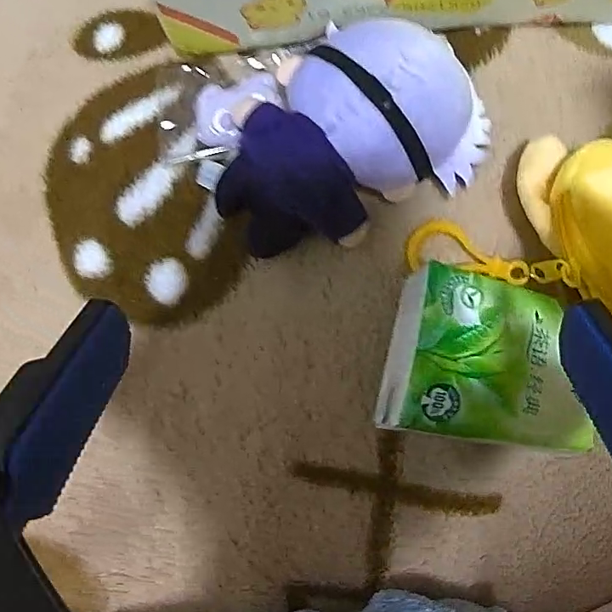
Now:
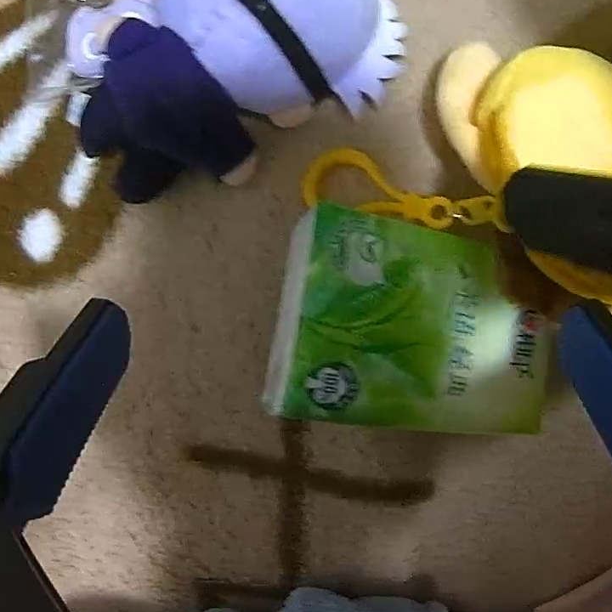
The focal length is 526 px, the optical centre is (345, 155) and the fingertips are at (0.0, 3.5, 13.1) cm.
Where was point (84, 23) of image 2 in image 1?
[215, 99]
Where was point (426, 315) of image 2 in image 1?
[511, 350]
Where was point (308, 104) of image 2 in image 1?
[414, 183]
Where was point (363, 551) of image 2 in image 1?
[439, 556]
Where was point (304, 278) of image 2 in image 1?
[420, 319]
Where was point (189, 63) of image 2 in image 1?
[322, 145]
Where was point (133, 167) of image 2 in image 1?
[260, 228]
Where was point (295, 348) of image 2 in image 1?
[411, 373]
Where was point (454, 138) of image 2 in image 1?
[530, 213]
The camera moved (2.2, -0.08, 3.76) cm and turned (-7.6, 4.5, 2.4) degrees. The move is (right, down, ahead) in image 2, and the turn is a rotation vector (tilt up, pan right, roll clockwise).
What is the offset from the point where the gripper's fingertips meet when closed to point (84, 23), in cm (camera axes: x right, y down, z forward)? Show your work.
In image 1: (215, 99)
Lens distortion: too large to triangulate
Depth ≈ 17.6 cm
Right of the camera ≈ -9.8 cm
Down from the camera ≈ -5.0 cm
From the fingertips = (right, down, depth) − fingertips = (-9.8, -5.0, 17.6) − (0.0, 3.5, 13.1) = (-9.8, -8.5, 4.5) cm
Would closing now pinch that exact spot? no
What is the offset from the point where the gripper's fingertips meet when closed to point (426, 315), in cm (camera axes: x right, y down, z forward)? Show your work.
In image 1: (511, 350)
Lens distortion: too large to triangulate
Depth ≈ 12.4 cm
Right of the camera ≈ 2.0 cm
Down from the camera ≈ 3.9 cm
From the fingertips = (right, down, depth) − fingertips = (2.0, 3.9, 12.4) − (0.0, 3.5, 13.1) = (2.0, 0.4, -0.7) cm
Would closing now pinch that exact spot? maybe
